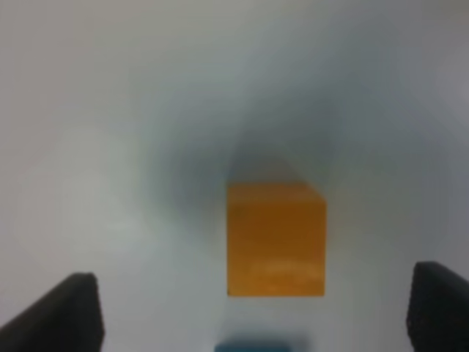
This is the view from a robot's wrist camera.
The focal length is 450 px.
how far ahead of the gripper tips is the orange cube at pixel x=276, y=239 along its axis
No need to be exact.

6 centimetres.

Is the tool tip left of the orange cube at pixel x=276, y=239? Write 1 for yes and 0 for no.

1

